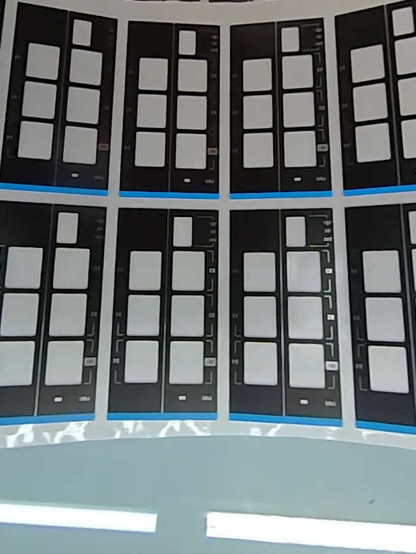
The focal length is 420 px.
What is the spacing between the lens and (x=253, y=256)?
0.618ft

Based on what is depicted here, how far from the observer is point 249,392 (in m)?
0.187

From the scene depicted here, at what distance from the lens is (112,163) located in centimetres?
18.8

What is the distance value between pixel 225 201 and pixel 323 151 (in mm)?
51

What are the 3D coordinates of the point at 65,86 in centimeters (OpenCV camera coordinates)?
(-6.6, -9.2, 18.3)

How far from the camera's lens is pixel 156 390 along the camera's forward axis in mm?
188

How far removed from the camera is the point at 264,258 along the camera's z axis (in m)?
0.188

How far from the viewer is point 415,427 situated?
17.1cm

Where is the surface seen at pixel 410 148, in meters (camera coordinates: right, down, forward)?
(0.132, -0.088, 0.260)

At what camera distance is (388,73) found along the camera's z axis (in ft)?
0.579

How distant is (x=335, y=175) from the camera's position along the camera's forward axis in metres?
0.183

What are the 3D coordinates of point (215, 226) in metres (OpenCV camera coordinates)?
(0.004, -0.027, 0.191)

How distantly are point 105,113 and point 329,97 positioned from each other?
106mm

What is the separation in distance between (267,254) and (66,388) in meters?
0.102

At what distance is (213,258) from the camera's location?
0.625ft

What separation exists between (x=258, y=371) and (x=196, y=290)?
0.043 m
